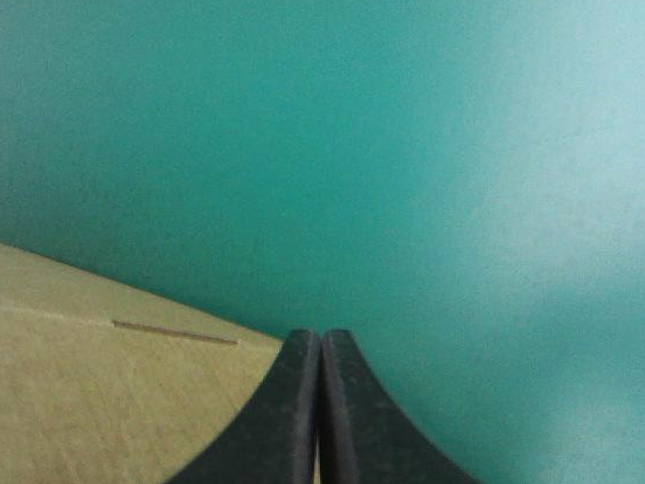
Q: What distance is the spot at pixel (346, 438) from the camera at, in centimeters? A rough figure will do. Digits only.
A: 8
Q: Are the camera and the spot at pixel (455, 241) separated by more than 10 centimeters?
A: yes
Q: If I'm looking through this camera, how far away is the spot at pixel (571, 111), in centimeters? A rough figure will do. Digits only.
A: 24
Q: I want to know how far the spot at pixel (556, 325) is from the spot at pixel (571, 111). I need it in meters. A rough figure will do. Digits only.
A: 0.09
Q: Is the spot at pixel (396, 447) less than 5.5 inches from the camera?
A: yes
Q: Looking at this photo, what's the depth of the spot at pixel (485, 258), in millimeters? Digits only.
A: 251
